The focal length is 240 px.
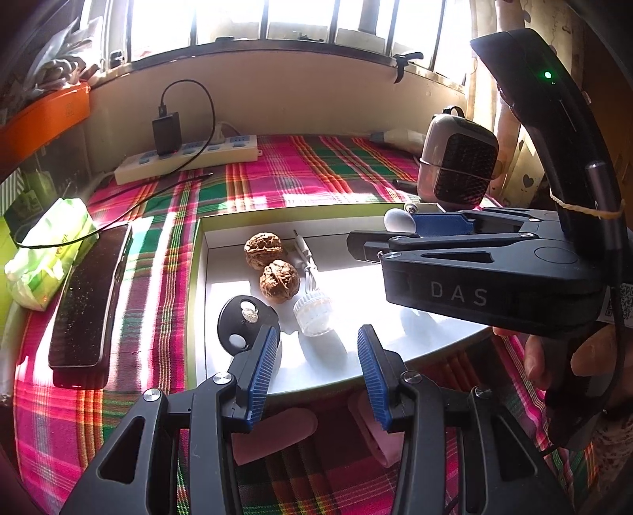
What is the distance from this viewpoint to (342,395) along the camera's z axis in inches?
5.26

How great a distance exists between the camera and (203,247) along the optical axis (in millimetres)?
182

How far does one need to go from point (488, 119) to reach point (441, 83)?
0.180 m

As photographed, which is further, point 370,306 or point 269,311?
point 370,306

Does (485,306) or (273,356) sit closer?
(485,306)

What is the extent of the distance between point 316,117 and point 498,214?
0.456 metres

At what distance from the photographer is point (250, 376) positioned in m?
0.079

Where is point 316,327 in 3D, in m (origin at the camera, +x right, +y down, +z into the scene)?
(0.000, 0.037, 0.152)

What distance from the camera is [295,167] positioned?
345 mm

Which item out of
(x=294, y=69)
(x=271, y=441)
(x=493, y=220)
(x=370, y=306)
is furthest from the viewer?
(x=294, y=69)

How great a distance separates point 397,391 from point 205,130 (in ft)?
1.697

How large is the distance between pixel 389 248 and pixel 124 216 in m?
0.307

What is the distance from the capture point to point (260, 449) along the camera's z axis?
0.091 m

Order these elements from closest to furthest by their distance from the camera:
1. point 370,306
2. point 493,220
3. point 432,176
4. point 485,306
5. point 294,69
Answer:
point 485,306 < point 493,220 < point 370,306 < point 432,176 < point 294,69

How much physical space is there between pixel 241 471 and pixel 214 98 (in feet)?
1.764

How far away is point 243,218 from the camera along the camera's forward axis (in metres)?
0.193

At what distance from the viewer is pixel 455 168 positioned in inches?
10.12

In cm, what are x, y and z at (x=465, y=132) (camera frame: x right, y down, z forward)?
(18.4, -16.9, 22.4)

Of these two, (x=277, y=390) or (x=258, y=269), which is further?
(x=258, y=269)

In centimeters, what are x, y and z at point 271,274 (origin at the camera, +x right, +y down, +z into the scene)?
(-3.1, 0.3, 16.5)

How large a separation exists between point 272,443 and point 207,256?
157mm

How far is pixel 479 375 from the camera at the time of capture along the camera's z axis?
0.145 metres

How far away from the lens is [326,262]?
0.678 feet
